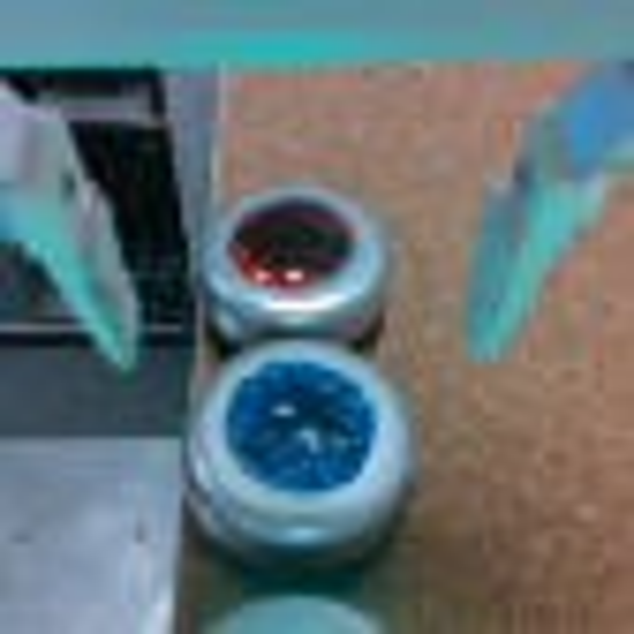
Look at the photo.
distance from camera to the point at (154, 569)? 654 mm.
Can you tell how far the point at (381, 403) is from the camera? 235 mm.
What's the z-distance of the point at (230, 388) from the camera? 232 mm.
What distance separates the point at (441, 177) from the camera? 356 mm.
